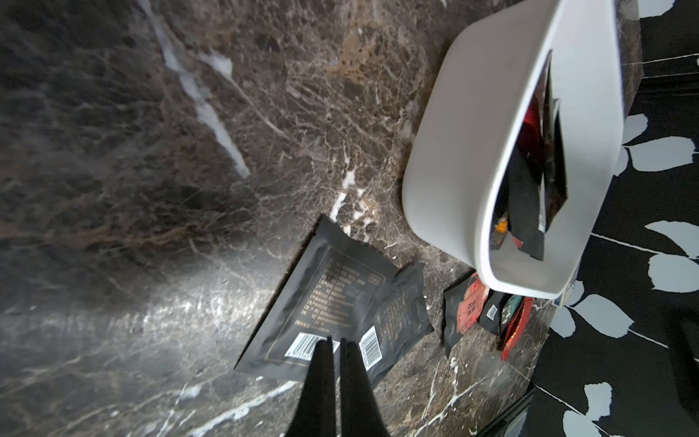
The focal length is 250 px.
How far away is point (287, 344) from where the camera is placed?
0.14 meters

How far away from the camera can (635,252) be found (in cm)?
56.9

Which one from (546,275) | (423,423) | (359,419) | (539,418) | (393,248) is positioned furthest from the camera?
(539,418)

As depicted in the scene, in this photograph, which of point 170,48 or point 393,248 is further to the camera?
point 393,248

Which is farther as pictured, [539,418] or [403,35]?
[539,418]

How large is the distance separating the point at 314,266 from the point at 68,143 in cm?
10.6

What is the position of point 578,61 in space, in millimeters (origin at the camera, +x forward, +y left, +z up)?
(190, -174, 112)

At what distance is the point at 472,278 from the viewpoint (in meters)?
0.27

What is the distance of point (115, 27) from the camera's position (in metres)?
0.07

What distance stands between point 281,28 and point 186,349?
139 mm

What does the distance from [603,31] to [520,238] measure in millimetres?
140

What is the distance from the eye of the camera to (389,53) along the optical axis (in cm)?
13.8

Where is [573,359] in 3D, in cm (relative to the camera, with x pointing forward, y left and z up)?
(62.5, -54.4, -32.0)

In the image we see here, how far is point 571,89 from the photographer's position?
0.714ft

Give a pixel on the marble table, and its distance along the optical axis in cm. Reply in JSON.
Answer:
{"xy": [150, 189], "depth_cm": 8.9}

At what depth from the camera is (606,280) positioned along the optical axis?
1.959ft

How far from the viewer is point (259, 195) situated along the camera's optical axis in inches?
4.48

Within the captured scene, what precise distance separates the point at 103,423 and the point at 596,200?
15.54 inches
